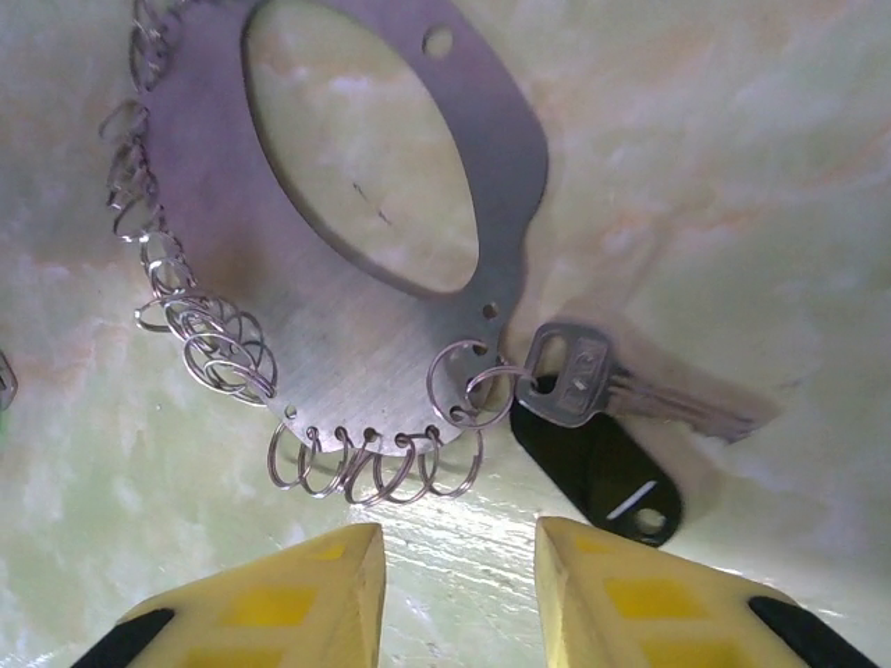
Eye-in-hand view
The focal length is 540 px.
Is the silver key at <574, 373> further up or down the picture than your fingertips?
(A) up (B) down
A
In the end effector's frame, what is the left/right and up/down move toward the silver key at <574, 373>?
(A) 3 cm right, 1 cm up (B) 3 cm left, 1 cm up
A
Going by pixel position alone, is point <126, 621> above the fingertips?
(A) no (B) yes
A
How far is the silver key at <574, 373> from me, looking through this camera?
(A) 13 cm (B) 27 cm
A
